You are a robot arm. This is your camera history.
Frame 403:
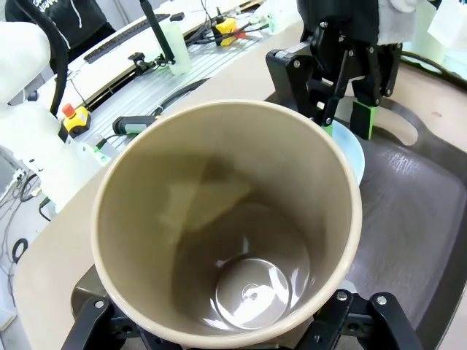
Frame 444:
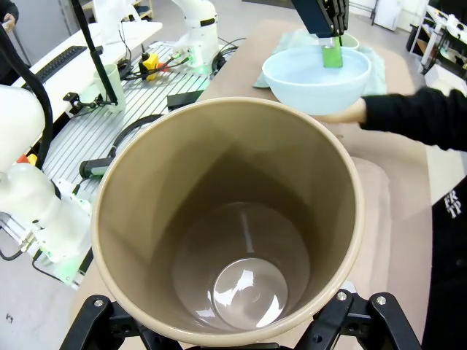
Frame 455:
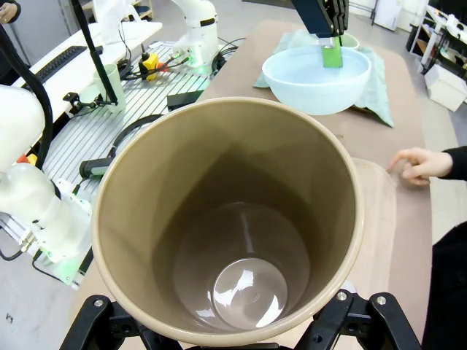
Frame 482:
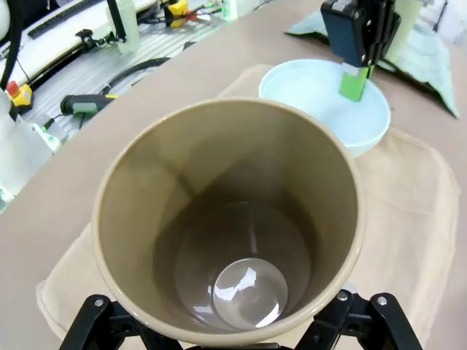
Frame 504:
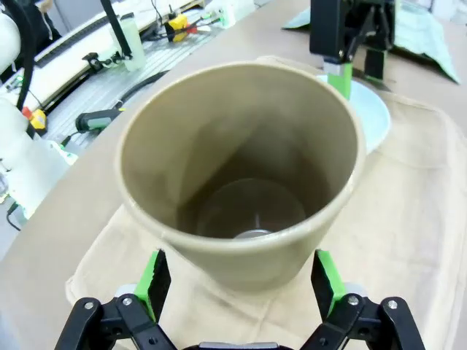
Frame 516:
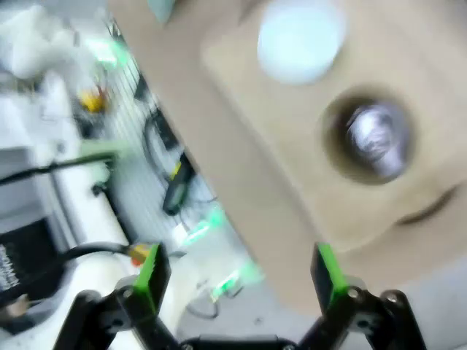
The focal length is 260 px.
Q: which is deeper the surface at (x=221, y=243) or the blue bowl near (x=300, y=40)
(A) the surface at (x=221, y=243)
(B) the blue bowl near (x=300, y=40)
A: A
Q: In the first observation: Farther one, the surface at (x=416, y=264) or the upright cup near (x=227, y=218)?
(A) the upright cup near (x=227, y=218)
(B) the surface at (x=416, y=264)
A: B
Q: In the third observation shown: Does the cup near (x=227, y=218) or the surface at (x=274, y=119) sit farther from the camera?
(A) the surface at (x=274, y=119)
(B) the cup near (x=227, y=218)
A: B
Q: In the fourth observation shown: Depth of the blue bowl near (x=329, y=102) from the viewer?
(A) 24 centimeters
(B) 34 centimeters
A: A
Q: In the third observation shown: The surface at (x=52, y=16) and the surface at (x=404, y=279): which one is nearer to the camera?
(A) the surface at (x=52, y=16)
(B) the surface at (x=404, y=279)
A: B
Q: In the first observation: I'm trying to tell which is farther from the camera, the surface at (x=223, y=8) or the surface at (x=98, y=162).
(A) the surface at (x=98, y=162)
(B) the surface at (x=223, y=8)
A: B
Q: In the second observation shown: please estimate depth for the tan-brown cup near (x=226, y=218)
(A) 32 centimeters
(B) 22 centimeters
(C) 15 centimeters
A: C
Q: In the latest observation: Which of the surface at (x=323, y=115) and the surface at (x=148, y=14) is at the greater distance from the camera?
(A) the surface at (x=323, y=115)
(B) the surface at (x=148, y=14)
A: B
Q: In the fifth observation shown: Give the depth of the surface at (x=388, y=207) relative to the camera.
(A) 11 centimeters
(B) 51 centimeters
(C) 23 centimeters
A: C
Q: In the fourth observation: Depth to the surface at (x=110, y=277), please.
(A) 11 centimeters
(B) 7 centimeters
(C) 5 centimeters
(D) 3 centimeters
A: B
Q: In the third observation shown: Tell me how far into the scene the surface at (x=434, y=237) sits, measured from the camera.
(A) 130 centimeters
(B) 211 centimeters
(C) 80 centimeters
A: A
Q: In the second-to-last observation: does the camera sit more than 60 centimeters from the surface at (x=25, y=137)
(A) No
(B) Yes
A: A
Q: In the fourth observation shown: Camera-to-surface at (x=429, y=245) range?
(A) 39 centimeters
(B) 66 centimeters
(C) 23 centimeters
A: C
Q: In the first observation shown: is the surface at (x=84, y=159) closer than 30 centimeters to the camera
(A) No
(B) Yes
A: A
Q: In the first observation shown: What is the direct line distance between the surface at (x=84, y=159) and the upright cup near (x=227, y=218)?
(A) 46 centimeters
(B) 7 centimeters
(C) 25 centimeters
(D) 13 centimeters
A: A
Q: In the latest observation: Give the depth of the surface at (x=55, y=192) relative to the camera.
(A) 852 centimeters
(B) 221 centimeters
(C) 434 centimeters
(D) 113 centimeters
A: D
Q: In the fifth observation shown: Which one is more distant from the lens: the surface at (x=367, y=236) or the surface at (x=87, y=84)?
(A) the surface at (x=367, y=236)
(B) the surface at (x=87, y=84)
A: B
